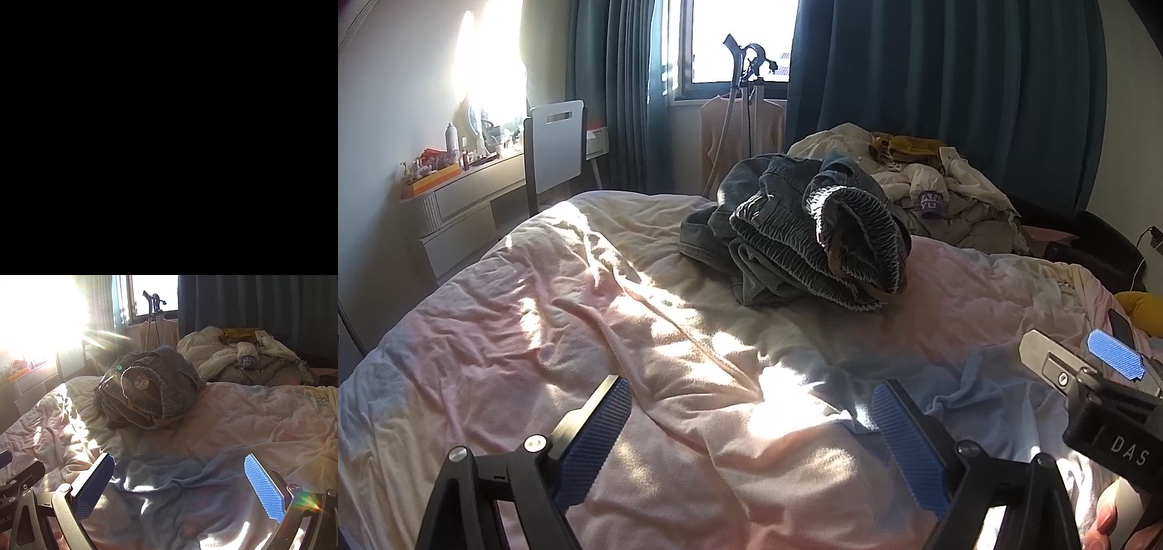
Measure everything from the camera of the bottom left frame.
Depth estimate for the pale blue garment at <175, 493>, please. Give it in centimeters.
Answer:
21.7
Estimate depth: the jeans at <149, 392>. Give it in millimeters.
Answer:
343
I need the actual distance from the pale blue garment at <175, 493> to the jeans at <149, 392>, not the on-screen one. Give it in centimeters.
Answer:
21.5
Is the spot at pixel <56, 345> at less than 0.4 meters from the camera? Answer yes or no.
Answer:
no
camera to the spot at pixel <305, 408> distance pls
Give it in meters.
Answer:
0.318
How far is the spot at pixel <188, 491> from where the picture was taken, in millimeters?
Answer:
217
